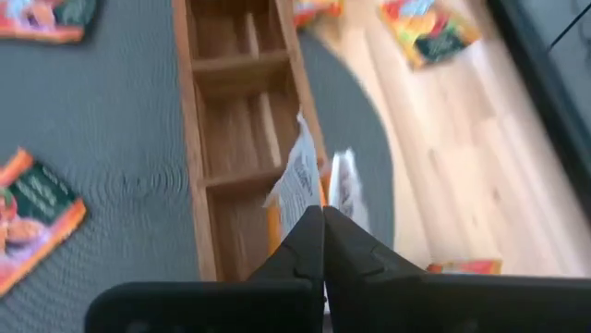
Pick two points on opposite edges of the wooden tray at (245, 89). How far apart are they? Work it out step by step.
Actual size ≈ 7.7 cm
Edge pixels: (186, 142), (319, 129)
Size in pixels = sqrt((319 - 186)^2 + (142 - 129)^2) = 134 px
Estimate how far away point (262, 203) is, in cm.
20.2
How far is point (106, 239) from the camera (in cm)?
19.4
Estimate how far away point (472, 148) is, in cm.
24.1
